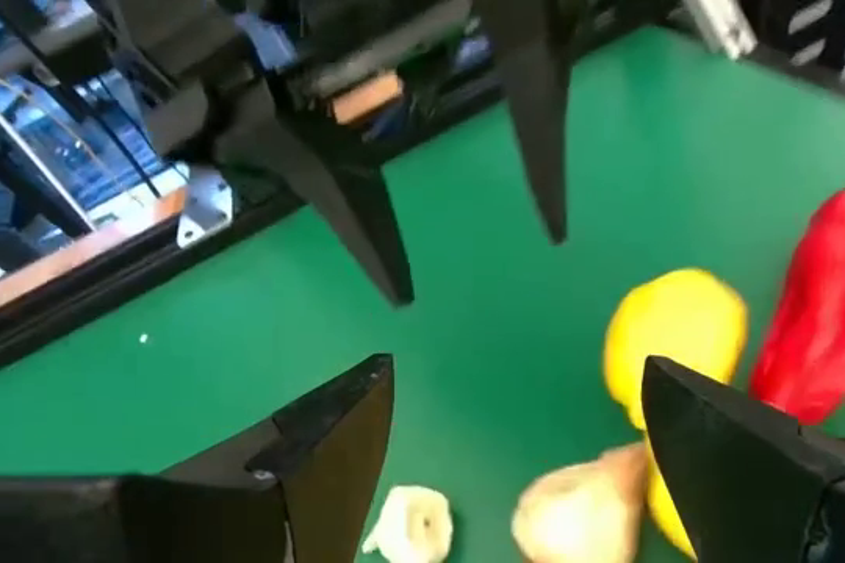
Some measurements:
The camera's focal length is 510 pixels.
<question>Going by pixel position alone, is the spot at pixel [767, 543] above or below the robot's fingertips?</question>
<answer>below</answer>
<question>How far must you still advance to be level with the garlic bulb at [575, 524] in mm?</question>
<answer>around 31 mm</answer>
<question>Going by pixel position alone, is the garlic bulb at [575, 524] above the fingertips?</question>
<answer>no</answer>
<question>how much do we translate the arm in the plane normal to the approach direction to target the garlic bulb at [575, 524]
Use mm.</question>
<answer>21 mm right, then 73 mm down</answer>
